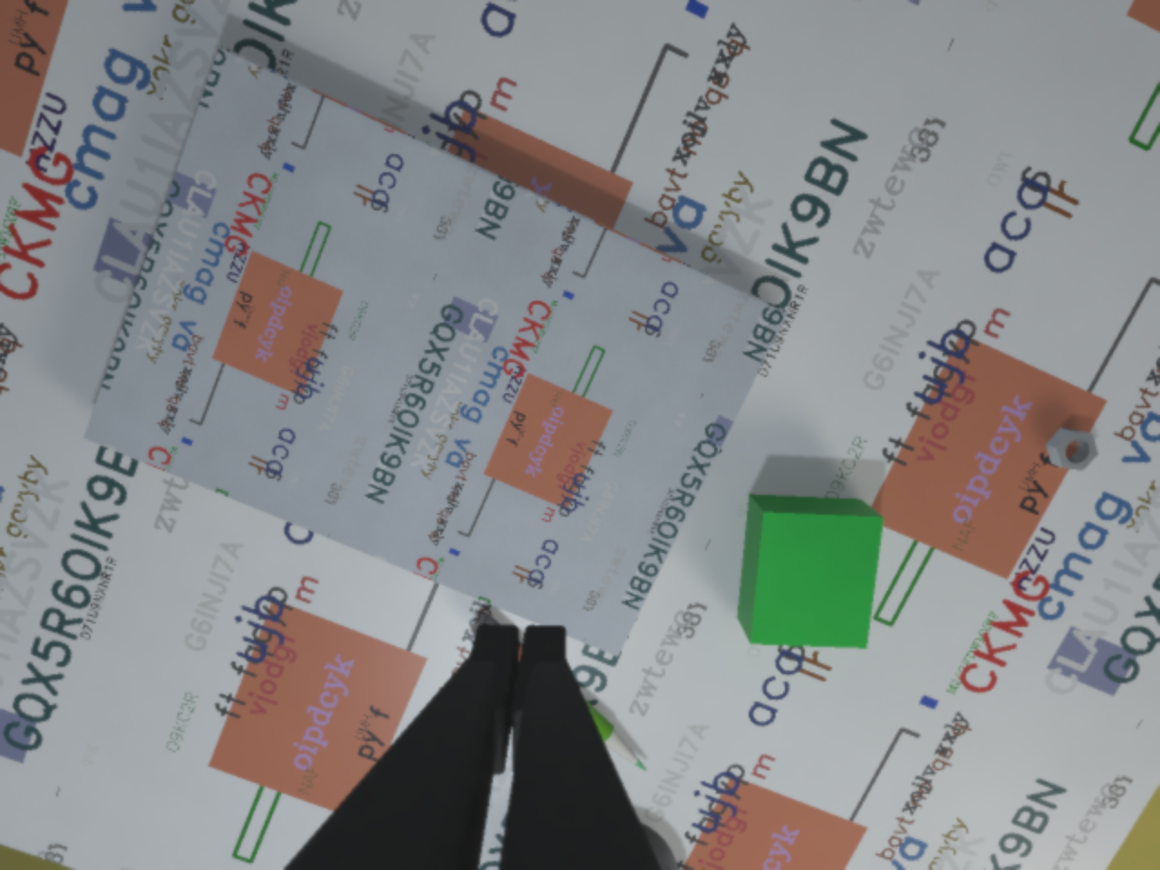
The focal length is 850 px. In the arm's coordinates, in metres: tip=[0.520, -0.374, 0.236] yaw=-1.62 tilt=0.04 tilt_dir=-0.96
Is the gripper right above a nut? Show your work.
Nut: at (1081, 454)
Spot straight below the gripper: (541, 430)
Offset right in the image ≈ 0.232 m
Offset up in the image ≈ -0.011 m
Image right, in the arm's axes = (cos(yaw), sin(yaw)) = (cos(-1.62), sin(-1.62)) = (-0.049, -0.999)
Image up, in the arm's axes = (-sin(yaw), cos(yaw)) = (0.999, -0.049)
Move = offset right × image right + offset up × image up = 0.232 × (-0.049, -0.999) + (-0.011) × (0.999, -0.049) = (-0.022, -0.231) m
Goal = tip + move = (0.520, -0.374) + (-0.022, -0.231) = (0.498, -0.605) m
Length of the move = √((-0.022)² + (-0.231)²) = 0.232 m
Lined up (within 0.02 m)? 0.232 ≥ 0.02, so no
